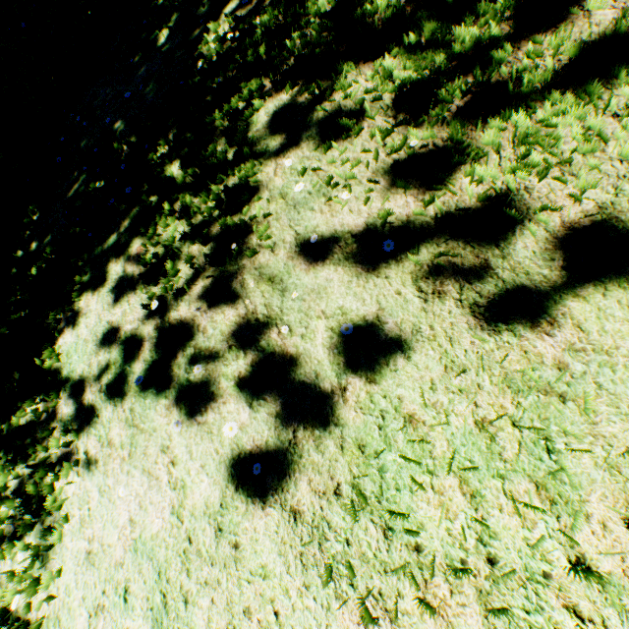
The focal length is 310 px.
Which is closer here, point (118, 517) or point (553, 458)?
point (553, 458)

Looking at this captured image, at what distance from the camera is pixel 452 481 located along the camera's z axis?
61.6 inches

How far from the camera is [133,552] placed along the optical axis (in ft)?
7.23

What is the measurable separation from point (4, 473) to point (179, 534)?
98.4 inches

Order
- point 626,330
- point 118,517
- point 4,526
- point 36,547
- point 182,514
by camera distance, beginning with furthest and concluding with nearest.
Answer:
point 4,526, point 36,547, point 118,517, point 182,514, point 626,330

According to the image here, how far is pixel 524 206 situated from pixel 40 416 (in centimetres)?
458

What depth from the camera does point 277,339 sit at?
87.6 inches

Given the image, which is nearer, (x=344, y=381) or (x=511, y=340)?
(x=511, y=340)

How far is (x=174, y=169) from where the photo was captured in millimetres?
3473

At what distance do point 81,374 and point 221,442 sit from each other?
200cm

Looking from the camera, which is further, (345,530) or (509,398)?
(345,530)

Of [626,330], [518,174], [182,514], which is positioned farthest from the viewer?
[182,514]

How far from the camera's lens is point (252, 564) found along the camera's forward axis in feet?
5.98

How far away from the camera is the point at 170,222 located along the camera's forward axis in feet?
10.3

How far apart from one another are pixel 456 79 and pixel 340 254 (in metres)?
1.43

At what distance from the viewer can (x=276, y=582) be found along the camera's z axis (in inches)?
68.6

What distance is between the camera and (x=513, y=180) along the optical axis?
1.81 m

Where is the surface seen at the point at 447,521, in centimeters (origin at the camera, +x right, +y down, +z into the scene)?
(64, 100, 152)

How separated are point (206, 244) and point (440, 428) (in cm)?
233

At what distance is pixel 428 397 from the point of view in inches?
67.5

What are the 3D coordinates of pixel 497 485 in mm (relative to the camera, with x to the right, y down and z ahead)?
(865, 805, 1484)

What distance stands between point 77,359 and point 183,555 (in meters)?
2.32

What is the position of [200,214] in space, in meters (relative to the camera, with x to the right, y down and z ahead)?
(-1.08, -0.94, 2.96)
